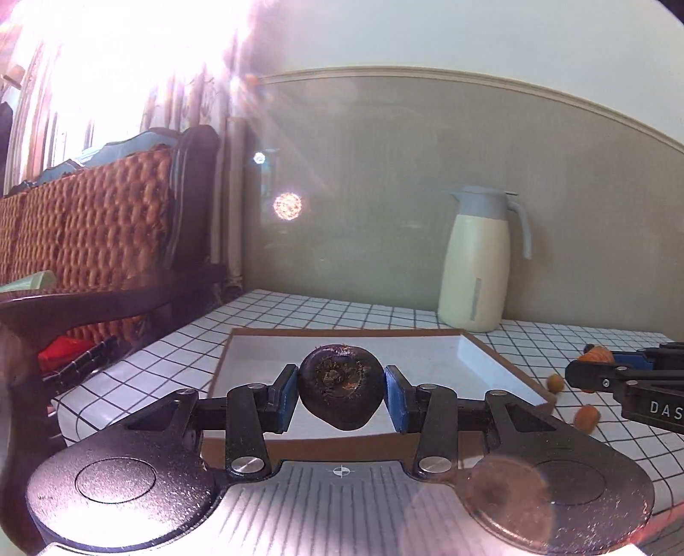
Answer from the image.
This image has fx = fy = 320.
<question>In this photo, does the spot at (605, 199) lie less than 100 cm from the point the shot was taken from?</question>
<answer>Yep</answer>
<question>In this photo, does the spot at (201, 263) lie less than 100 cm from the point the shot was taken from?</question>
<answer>Yep</answer>
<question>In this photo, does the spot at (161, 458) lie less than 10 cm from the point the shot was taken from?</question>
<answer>Yep</answer>
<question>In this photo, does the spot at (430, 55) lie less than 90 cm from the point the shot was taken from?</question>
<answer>Yep</answer>
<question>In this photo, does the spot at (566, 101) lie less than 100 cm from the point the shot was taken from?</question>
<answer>Yep</answer>
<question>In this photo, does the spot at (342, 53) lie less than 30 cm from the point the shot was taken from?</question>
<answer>Nope</answer>
